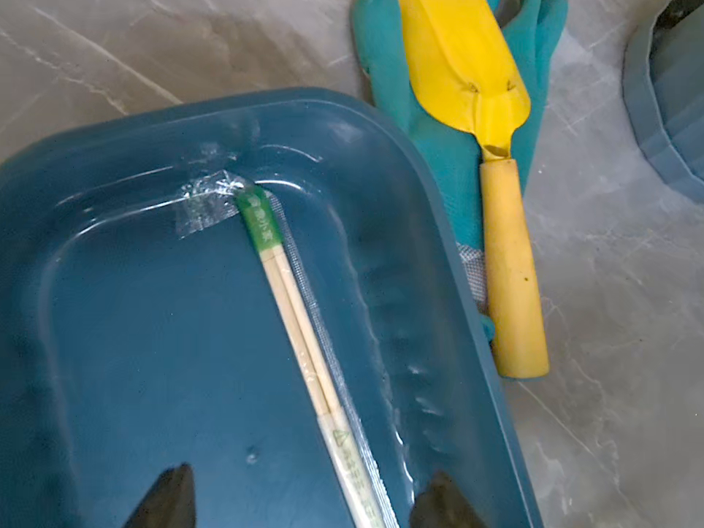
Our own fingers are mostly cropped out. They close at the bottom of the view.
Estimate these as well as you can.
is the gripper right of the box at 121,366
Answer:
yes
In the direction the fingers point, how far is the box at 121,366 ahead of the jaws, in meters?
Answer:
about 0.089 meters
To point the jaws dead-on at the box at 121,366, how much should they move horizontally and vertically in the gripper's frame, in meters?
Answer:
left by 0.069 meters, then down by 0.049 meters
